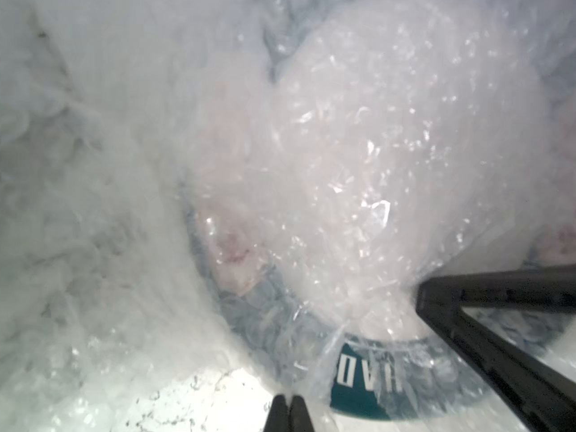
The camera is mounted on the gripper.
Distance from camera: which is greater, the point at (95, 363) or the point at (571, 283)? the point at (95, 363)
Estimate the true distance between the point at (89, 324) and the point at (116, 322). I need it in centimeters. It's about 1.1cm.
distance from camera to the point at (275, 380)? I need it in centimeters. Its depth is about 13.2cm.
